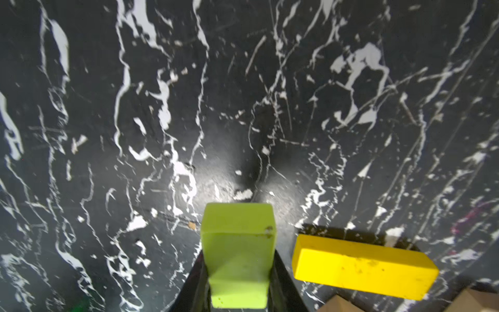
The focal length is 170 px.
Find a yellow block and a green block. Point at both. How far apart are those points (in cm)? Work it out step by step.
Yellow block: at (361, 267), depth ≈ 12.3 cm
Green block: at (238, 226), depth ≈ 7.0 cm
Gap in the image plane ≈ 9.7 cm
Depth gap = 12.3 − 7.0 = 5.3 cm
Total distance = √(gap in the image plane² + depth gap²) = √(9.7² + 5.3²) = 11.1 cm
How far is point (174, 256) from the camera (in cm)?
16.2
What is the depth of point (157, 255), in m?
0.164
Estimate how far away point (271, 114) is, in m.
0.111
